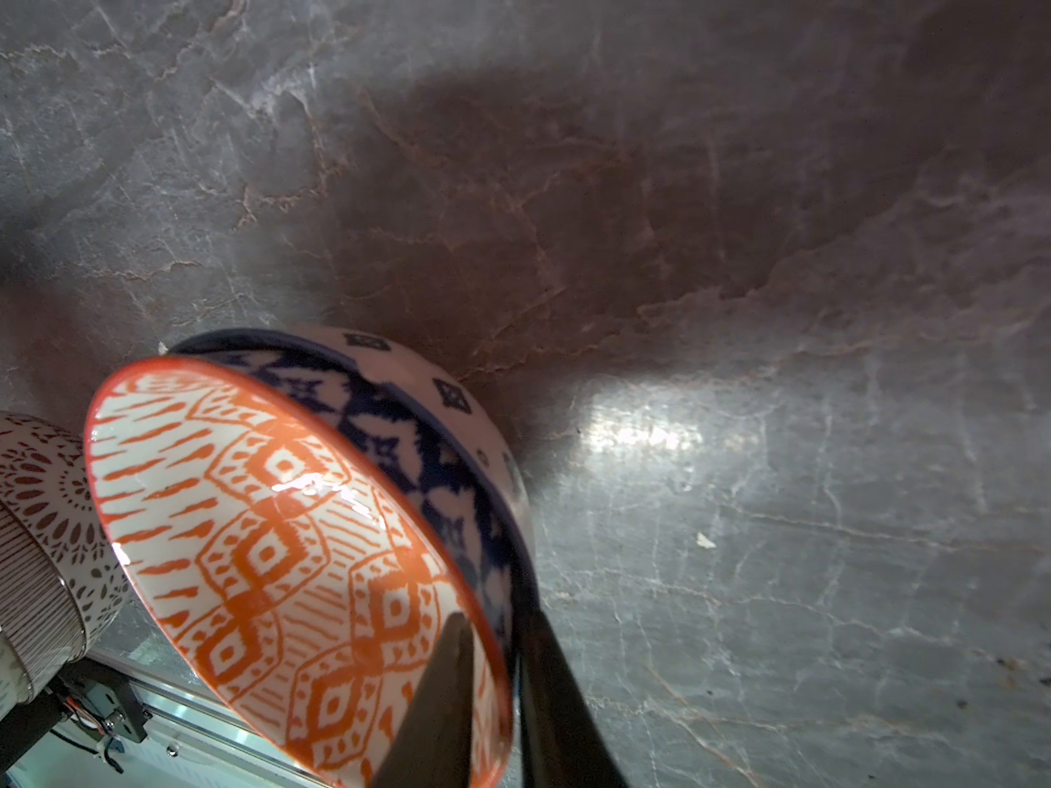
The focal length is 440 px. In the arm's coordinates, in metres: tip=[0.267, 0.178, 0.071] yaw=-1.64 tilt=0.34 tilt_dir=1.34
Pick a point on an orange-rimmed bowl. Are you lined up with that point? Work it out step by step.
Orange-rimmed bowl: at (297, 584)
Spot straight below the gripper: (553, 474)
Offset right in the image ≈ -0.074 m
Offset up in the image ≈ -0.030 m
Image right, in the arm's axes = (cos(yaw), sin(yaw)) = (cos(-1.64), sin(-1.64)) = (-0.069, -0.998)
Image up, in the arm's axes = (-sin(yaw), cos(yaw)) = (0.998, -0.069)
Move = offset right · image right + offset up · image up = -0.074 · (-0.069, -0.998) + (-0.030) · (0.998, -0.069) = (-0.025, 0.076) m
New position = tip + move = (0.267, 0.178) + (-0.025, 0.076) = (0.242, 0.254) m
Distance to move = √((-0.025)² + 0.076²) = 0.080 m
Lined up (within 0.02 m)? 0.080 ≥ 0.02, so no
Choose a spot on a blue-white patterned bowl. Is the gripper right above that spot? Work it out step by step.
Blue-white patterned bowl: at (477, 556)
Spot straight below the gripper: (553, 474)
Offset right in the image ≈ 0.000 m
Offset up in the image ≈ 0.028 m (measured parallel to the ground, though from here the point appears below the landing spot)
Image right, in the arm's axes = (cos(yaw), sin(yaw)) = (cos(-1.64), sin(-1.64)) = (-0.069, -0.998)
Image up, in the arm's axes = (-sin(yaw), cos(yaw)) = (0.998, -0.069)
Move = offset right · image right + offset up · image up = 0.000 · (-0.069, -0.998) + 0.028 · (0.998, -0.069) = (0.028, -0.002) m
New position = tip + move = (0.267, 0.178) + (0.028, -0.002) = (0.295, 0.176) m
Distance to move = √(0.028² + (-0.002)²) = 0.028 m
Lined up (within 0.02 m)? 0.028 ≥ 0.02, so no
